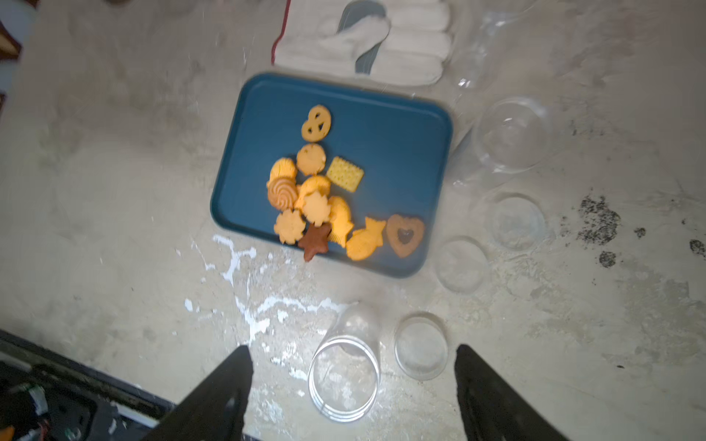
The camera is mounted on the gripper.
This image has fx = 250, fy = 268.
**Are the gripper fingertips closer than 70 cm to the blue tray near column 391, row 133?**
yes

